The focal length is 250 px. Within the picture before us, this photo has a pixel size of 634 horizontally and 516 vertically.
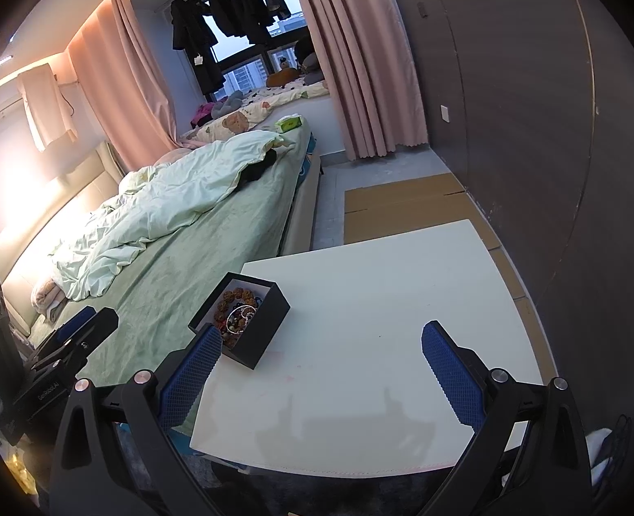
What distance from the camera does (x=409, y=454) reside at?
18.5 cm

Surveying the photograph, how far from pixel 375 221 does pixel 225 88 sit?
2.44 m

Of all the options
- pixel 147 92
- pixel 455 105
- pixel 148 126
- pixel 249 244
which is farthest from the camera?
pixel 148 126

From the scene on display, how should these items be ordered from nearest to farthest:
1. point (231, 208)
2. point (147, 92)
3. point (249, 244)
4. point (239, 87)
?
point (249, 244), point (231, 208), point (147, 92), point (239, 87)

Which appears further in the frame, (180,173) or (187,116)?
(187,116)

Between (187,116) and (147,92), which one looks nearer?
(147,92)

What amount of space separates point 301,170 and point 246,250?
0.70 meters

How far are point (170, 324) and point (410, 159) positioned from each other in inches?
67.22

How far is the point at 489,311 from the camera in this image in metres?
0.27

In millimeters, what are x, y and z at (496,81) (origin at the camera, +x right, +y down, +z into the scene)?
(595, -583, 510)

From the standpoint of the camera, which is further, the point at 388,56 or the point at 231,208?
the point at 388,56

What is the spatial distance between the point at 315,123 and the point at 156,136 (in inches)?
54.66

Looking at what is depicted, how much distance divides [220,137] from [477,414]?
212.6cm

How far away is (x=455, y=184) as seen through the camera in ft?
4.00

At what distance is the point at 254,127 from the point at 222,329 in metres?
1.74

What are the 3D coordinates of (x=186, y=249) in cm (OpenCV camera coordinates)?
(-37.4, -2.5, 65.2)

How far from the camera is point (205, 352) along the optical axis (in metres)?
0.09

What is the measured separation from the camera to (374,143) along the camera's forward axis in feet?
5.21

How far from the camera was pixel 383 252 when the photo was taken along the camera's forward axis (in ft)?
1.35

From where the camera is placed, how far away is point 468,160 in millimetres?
1014

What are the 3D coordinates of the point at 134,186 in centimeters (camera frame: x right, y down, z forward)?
(-117.8, -45.6, 125.9)

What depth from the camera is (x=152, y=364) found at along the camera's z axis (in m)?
0.38

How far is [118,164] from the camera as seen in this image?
1.81 m
